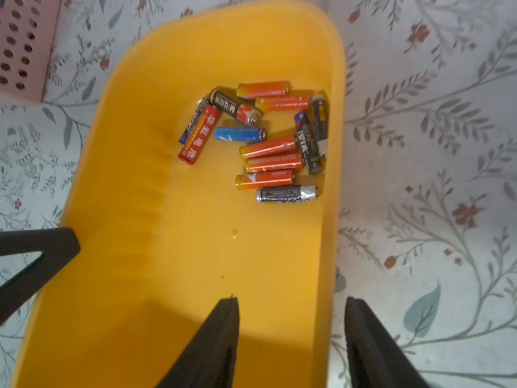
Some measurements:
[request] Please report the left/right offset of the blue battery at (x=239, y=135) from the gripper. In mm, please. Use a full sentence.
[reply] The left/right gap between the gripper fingers and the blue battery at (x=239, y=135) measures 42 mm to the left.
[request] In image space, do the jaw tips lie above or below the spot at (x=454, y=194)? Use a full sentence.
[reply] In the camera image, the jaw tips are below the spot at (x=454, y=194).
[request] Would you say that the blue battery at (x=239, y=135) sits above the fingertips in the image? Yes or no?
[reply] Yes.
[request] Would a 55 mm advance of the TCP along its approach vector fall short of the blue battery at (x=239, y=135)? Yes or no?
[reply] Yes
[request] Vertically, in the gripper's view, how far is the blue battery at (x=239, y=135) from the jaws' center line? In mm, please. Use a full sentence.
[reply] For the arm to point straight at the blue battery at (x=239, y=135), its up/down shift in the gripper's own frame is 22 mm up.
